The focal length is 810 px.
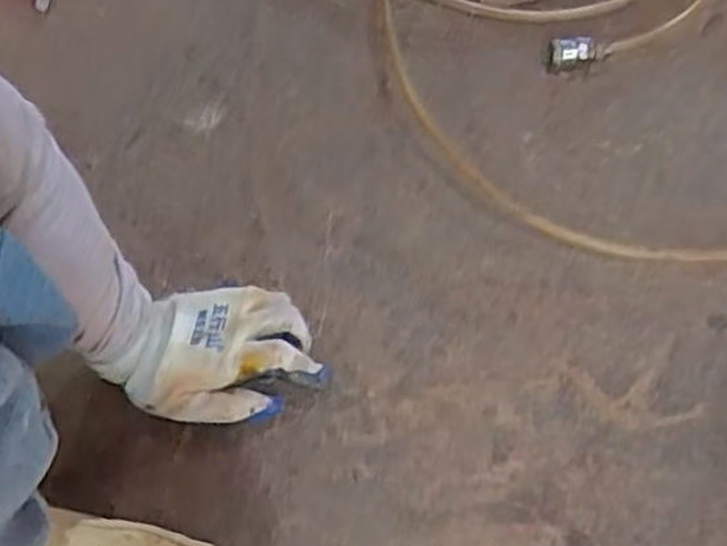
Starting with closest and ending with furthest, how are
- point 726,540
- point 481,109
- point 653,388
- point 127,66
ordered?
point 726,540 → point 653,388 → point 481,109 → point 127,66

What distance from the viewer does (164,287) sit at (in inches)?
24.74

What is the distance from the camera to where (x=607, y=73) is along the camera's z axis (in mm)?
689

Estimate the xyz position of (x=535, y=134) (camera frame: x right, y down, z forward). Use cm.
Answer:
(13.9, -11.1, 66.3)

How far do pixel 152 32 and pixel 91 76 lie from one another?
8.8 centimetres

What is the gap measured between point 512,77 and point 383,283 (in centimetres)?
23.1

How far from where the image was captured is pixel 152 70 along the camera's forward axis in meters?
0.782

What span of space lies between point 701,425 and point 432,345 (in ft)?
0.614

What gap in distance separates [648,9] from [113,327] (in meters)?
0.536

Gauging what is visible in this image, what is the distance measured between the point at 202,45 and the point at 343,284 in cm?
28.3

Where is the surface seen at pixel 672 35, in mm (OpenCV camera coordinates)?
(262, -201, 705)

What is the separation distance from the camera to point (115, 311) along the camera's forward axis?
50.7cm

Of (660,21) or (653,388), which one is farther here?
(660,21)

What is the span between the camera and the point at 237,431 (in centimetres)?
55.4

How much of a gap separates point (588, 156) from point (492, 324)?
0.164 m

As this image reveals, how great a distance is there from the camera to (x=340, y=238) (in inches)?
24.72

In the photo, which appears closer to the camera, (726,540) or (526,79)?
(726,540)

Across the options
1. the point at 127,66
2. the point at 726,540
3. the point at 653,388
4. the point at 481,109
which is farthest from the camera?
the point at 127,66

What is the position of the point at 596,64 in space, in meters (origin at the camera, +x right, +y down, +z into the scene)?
(0.195, -0.173, 0.690)

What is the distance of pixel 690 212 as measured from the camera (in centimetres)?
61.6

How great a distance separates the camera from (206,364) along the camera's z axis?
541 millimetres

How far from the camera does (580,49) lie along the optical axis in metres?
0.688

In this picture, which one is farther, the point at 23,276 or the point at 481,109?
the point at 481,109
